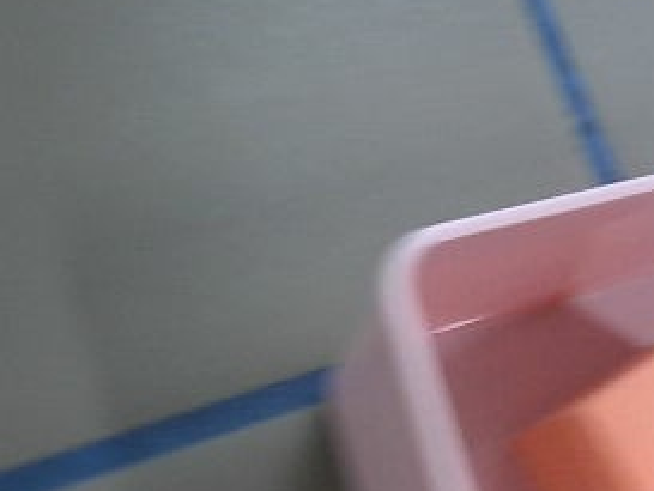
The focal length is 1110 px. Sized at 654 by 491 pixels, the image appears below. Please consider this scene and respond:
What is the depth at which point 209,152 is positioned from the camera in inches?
14.07

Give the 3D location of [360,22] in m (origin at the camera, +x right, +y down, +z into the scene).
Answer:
(0.012, -0.076, 0.386)

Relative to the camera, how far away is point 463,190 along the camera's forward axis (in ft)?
1.232

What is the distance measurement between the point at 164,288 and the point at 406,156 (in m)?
0.092

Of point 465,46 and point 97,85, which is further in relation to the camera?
point 465,46

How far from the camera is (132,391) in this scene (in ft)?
1.074

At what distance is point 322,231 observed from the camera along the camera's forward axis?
35.7cm

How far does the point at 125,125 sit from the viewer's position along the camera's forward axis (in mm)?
353

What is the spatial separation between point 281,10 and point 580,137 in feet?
0.367

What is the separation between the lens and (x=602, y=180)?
0.387 metres

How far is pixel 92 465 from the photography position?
31.7 centimetres

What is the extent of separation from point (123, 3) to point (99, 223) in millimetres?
73

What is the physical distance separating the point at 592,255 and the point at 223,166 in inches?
4.74

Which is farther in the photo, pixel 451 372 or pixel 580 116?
pixel 580 116

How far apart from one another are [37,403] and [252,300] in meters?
0.067

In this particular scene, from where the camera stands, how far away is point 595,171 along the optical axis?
1.270 ft

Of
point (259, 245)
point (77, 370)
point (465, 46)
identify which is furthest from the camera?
point (465, 46)

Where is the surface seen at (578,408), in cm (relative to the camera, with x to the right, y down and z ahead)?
(6.7, 4.3, 28.9)

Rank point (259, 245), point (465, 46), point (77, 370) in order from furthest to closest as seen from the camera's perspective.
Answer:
point (465, 46)
point (259, 245)
point (77, 370)

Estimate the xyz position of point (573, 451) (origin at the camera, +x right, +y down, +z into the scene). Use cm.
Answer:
(6.7, 5.6, 29.7)

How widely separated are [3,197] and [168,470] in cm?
9.2

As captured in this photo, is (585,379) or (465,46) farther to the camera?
(465,46)

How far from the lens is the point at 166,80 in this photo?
361 millimetres
